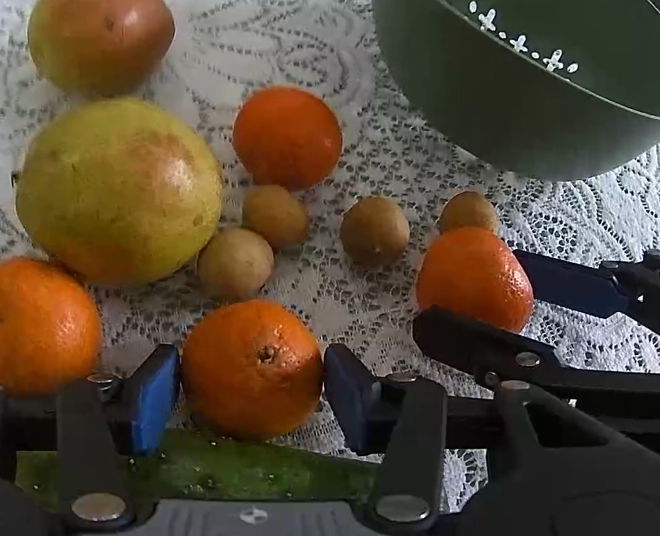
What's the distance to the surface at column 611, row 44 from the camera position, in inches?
Approx. 10.9 inches.
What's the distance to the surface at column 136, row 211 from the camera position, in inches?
Approx. 5.6 inches.
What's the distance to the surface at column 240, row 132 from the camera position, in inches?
Approx. 7.6 inches.
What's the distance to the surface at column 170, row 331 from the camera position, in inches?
Approx. 7.0 inches.
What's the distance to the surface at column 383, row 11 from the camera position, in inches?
Approx. 8.6 inches.
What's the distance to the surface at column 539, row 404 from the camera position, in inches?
Approx. 3.7 inches.
